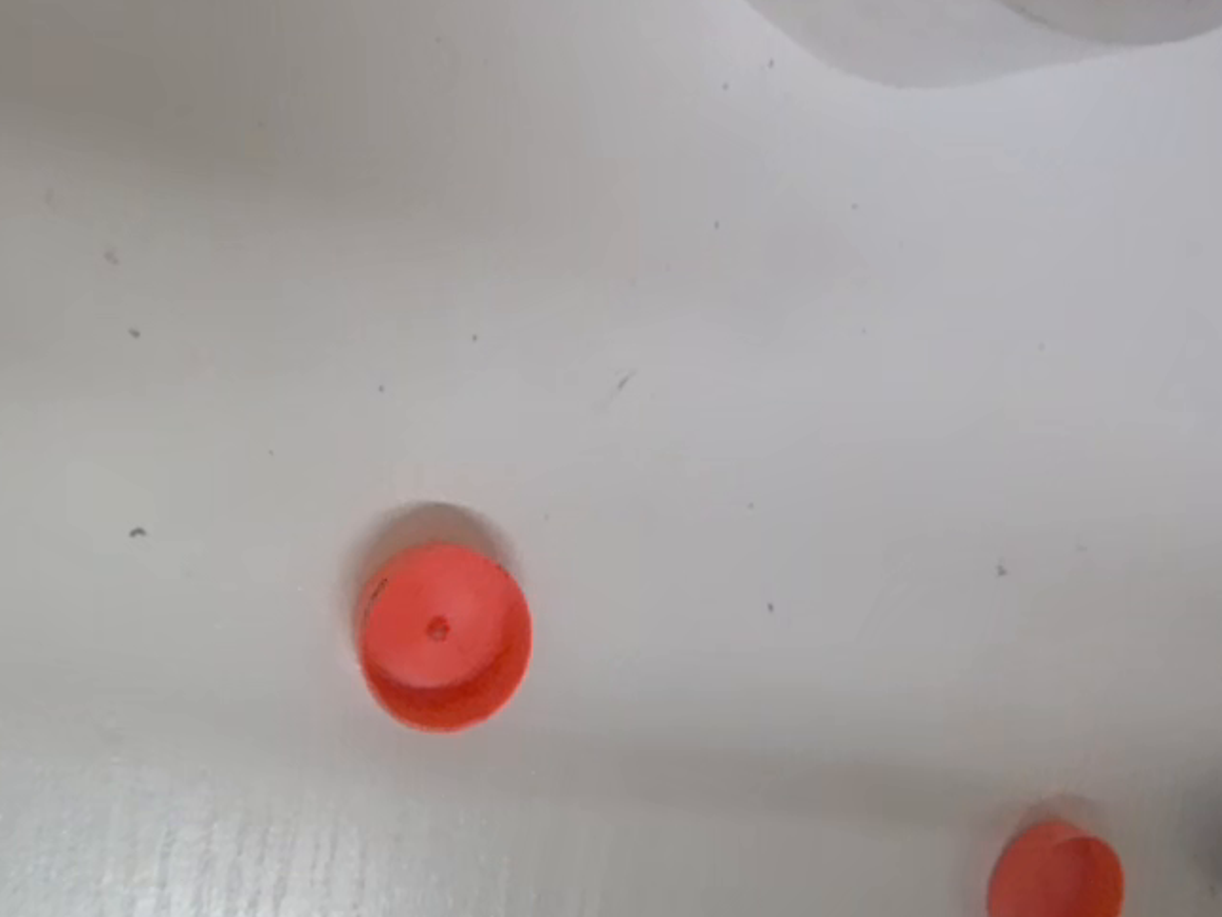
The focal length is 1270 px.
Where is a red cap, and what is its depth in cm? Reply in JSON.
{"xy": [446, 610], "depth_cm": 19.2}
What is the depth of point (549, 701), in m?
0.20
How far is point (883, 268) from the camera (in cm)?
20.9
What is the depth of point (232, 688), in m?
0.19
